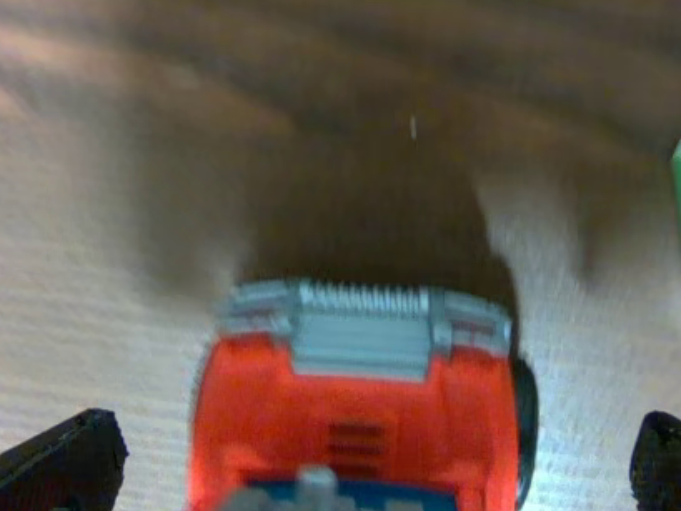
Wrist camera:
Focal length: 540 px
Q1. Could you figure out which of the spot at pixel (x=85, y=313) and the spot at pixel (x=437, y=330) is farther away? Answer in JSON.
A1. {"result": "spot at pixel (x=85, y=313)"}

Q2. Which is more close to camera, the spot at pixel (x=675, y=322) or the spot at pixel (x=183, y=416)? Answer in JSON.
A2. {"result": "spot at pixel (x=675, y=322)"}

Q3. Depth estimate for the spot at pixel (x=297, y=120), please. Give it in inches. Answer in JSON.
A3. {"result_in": 4.5}

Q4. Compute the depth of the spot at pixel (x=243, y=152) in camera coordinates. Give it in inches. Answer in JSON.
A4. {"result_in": 4.6}

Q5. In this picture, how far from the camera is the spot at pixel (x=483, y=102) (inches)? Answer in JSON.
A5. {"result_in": 4.3}

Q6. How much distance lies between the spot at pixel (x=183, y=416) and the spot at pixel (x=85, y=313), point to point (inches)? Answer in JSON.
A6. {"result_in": 1.4}

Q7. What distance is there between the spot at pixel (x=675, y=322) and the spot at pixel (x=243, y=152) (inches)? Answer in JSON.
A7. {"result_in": 4.0}

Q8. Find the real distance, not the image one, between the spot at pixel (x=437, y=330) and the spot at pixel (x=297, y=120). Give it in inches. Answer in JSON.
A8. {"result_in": 2.1}

